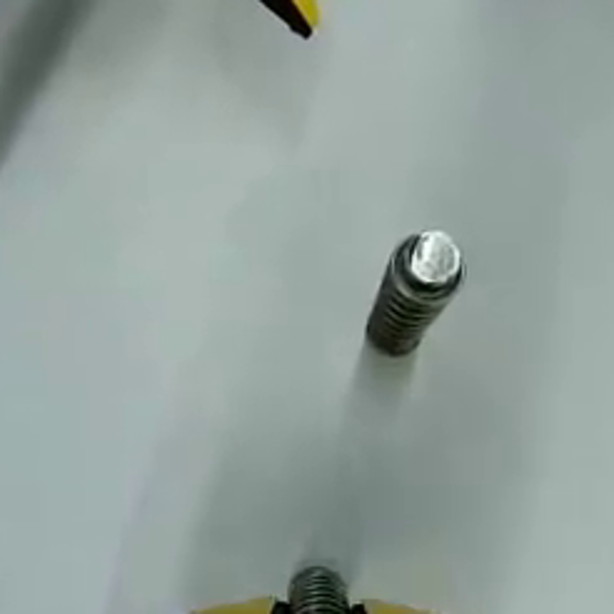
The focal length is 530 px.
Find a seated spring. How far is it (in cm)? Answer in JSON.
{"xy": [415, 298], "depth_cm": 10.3}
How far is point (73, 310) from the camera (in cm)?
15.9
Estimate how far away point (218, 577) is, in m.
0.14
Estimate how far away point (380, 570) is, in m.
0.14
